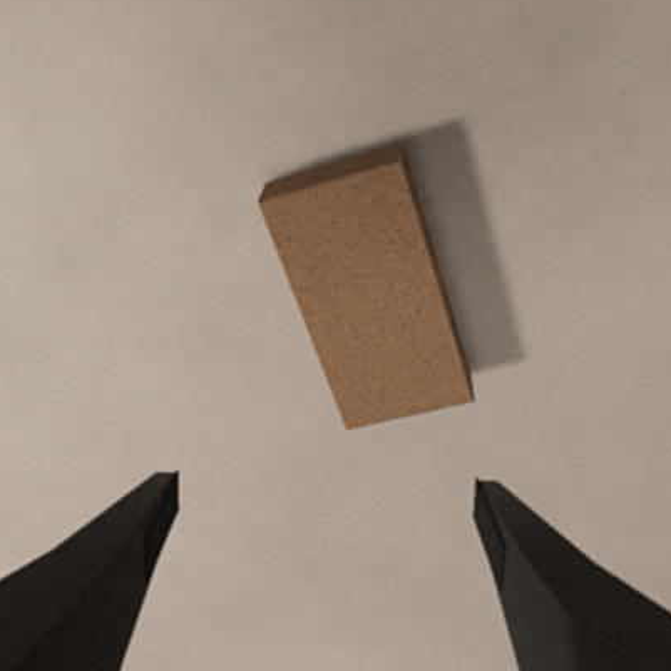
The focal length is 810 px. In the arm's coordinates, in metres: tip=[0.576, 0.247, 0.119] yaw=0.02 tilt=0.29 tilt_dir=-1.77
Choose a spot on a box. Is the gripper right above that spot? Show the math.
Box: pixel (368, 286)
Going straight down, the gripper lands at: (356, 250)
Offset right in the image ≈ 0.005 m
Offset up in the image ≈ -0.013 m
Image right, in the arm's axes = (cos(yaw), sin(yaw)) = (cos(0.02), sin(0.02)) = (1.000, 0.020)
Image up, in the arm's axes = (-sin(yaw), cos(yaw)) = (-0.020, 1.000)
Move = offset right × image right + offset up × image up = 0.005 × (1.000, 0.020) + (-0.013) × (-0.020, 1.000) = (0.005, -0.013) m
New position = tip + move = (0.576, 0.247) + (0.005, -0.013) = (0.581, 0.234) m
Length of the move = √(0.005² + (-0.013)²) = 0.014 m
Lined up (within 0.02 m)? 0.014 < 0.02, so yes
